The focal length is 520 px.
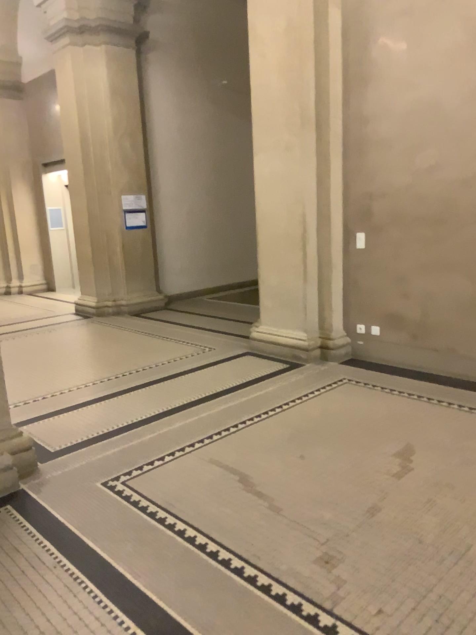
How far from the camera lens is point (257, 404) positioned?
4043 mm

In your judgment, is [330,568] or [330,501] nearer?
[330,568]

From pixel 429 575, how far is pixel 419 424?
1.53 metres

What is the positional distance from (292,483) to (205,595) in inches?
36.1

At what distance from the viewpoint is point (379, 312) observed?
16.3 feet

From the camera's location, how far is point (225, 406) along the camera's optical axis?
4020 millimetres

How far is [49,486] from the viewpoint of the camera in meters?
2.97

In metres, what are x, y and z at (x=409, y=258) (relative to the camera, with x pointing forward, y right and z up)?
(4.64, 1.53, 0.47)

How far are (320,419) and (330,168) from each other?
2401 millimetres

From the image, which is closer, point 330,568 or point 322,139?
point 330,568

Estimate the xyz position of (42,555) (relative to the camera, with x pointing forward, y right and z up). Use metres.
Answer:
(2.35, -0.88, -1.10)

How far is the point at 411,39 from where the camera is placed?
429 centimetres

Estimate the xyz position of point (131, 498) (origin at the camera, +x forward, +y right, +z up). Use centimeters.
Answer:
(279, -56, -100)

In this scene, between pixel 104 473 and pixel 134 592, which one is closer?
pixel 134 592

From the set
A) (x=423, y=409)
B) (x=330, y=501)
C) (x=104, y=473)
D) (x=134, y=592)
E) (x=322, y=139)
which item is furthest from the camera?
(x=322, y=139)

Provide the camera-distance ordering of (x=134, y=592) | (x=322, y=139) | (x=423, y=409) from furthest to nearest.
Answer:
(x=322, y=139) > (x=423, y=409) > (x=134, y=592)

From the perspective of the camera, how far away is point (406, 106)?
14.5 ft

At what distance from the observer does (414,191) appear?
14.7 ft

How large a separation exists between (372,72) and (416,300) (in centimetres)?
205

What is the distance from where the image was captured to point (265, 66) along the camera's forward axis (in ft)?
15.8

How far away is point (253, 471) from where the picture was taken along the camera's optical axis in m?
3.01

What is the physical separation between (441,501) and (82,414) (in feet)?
8.54

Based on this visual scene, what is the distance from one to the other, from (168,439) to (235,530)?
1136mm
